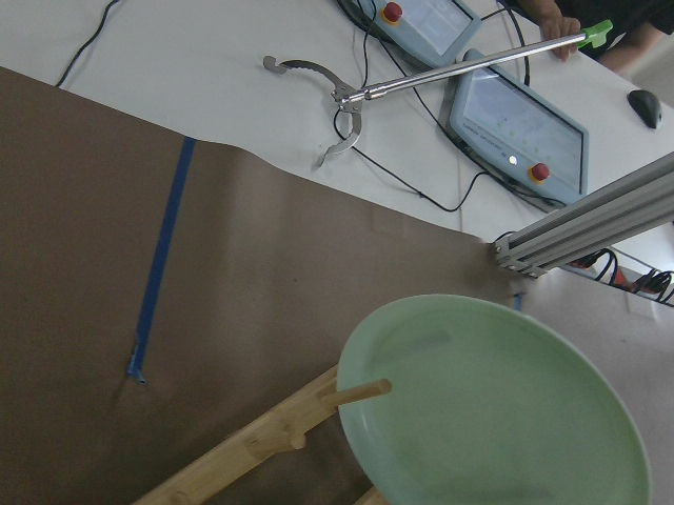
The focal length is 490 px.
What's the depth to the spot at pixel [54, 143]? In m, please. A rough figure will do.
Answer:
0.40 m
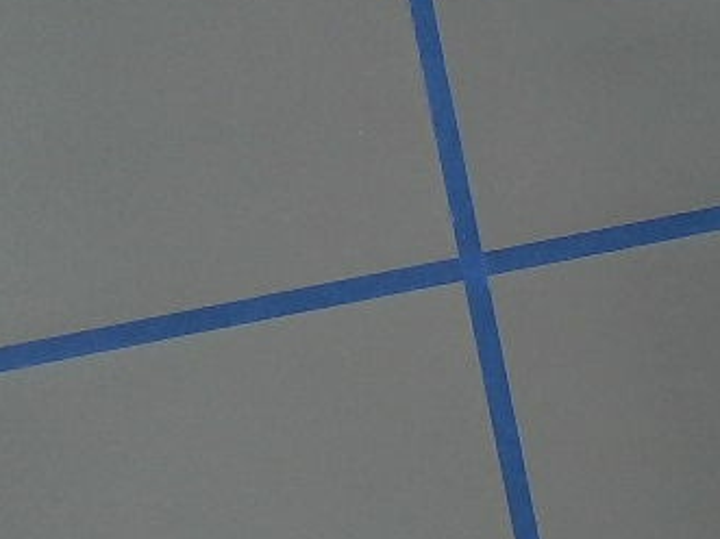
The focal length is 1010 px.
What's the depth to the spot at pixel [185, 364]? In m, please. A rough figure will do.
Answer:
0.42 m
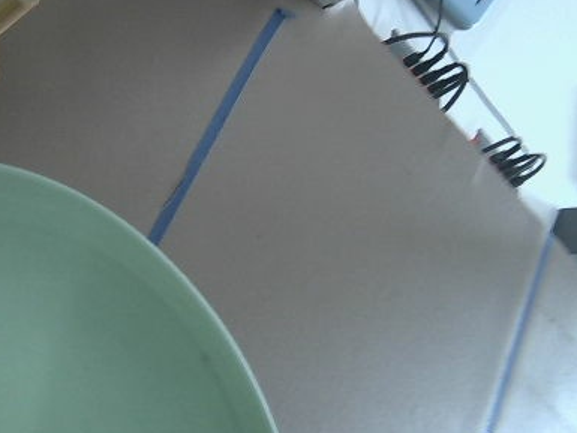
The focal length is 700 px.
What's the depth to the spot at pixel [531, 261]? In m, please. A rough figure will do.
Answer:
0.74 m
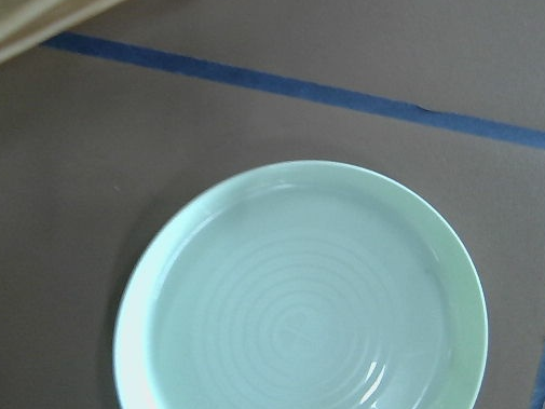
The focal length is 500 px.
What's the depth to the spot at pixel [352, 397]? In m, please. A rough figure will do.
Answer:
0.27 m
